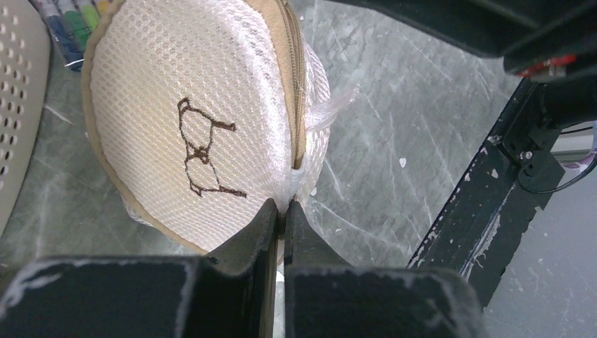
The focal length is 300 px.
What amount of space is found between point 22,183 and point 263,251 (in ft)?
0.788

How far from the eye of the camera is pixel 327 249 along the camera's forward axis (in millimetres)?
87

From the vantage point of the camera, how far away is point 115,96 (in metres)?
0.159

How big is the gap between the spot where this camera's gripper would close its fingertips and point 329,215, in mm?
159

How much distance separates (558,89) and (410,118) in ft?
0.624

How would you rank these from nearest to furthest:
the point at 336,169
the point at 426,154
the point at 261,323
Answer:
1. the point at 261,323
2. the point at 336,169
3. the point at 426,154

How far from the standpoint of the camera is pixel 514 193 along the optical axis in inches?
14.43

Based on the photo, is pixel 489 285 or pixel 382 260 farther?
pixel 489 285

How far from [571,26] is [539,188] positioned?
37.0cm

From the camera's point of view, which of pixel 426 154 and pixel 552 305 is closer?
pixel 426 154

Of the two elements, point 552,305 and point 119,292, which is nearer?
point 119,292

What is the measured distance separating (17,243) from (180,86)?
8.08 inches

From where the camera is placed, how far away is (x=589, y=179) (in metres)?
0.408

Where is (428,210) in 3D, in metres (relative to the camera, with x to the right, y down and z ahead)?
(0.145, 0.043, 0.335)

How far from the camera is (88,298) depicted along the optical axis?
0.031 meters

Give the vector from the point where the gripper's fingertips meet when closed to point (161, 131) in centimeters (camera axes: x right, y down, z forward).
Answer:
(-6.4, -3.8, 0.6)

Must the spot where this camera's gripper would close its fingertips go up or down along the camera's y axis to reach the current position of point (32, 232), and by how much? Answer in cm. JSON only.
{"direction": "down", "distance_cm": 3.0}

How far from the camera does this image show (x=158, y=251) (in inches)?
10.09

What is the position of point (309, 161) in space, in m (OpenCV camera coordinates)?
(0.005, -0.004, 0.135)

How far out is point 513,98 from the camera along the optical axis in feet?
1.233

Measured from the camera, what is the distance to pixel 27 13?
20.3 cm

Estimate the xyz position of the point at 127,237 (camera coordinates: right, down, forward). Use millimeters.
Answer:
(-141, 55, 250)

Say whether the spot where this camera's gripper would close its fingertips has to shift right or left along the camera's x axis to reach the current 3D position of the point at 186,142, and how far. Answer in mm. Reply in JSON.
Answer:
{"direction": "left", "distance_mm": 50}

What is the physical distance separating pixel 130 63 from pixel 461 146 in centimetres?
34.1

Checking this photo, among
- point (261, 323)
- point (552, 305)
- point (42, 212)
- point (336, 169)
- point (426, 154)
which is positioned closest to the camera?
point (261, 323)

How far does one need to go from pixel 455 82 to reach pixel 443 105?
0.034m

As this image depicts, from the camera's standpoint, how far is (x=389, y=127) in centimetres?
32.5
